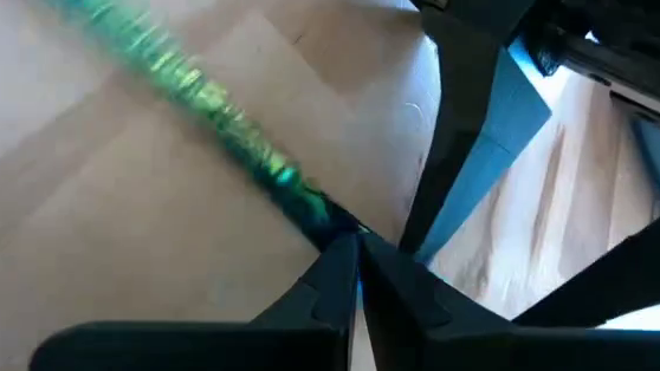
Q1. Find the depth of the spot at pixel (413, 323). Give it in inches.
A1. I'd say 2.4 inches.

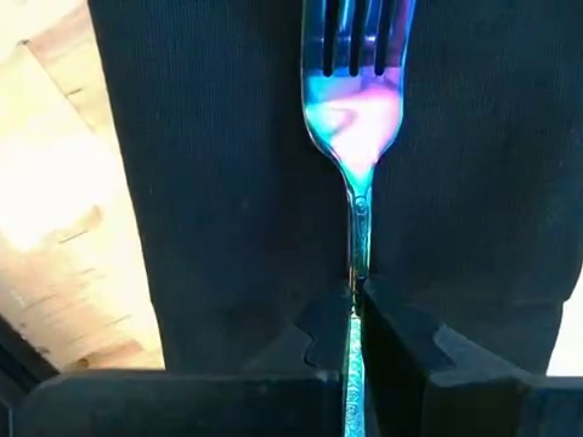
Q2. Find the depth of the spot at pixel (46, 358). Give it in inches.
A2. I'd say 5.9 inches.

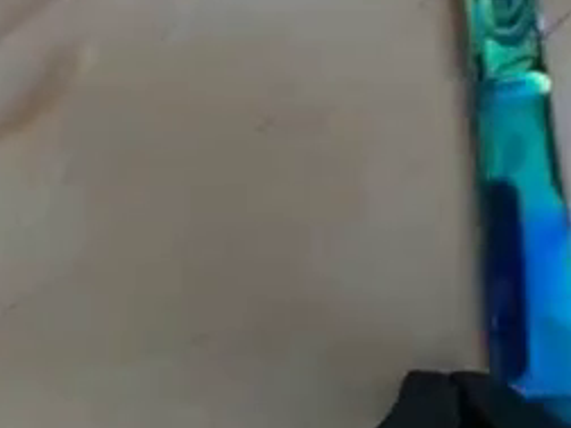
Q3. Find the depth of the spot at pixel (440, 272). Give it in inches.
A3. I'd say 3.5 inches.

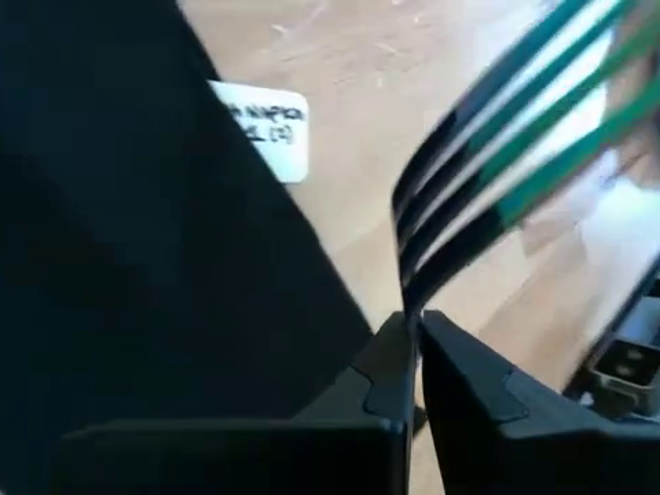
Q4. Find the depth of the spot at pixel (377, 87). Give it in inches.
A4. I'd say 8.4 inches.

